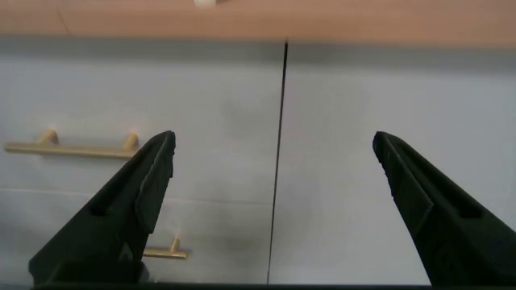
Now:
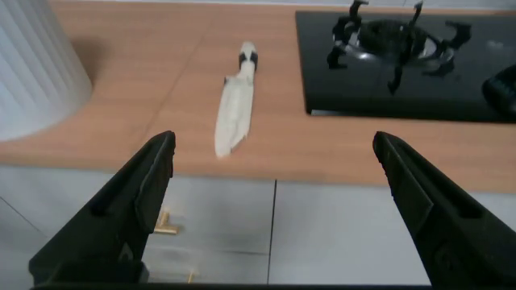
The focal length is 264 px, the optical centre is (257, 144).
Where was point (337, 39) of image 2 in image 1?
out of view
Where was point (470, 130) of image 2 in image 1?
out of view
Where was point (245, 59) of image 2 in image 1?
out of view
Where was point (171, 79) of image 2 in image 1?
out of view
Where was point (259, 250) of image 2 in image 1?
[262, 205]
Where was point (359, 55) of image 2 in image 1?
out of view
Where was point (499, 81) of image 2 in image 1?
out of view
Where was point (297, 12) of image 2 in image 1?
out of view
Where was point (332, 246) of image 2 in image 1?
[358, 195]
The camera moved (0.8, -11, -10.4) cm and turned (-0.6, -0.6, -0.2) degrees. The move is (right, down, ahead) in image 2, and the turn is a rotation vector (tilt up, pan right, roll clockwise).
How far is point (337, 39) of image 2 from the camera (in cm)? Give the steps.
Same point in image 1: out of view, so can't triangulate
Depth by eye ≈ 51.9 cm
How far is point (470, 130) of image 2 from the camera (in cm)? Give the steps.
Same point in image 1: out of view, so can't triangulate
Depth by eye ≈ 33.0 cm
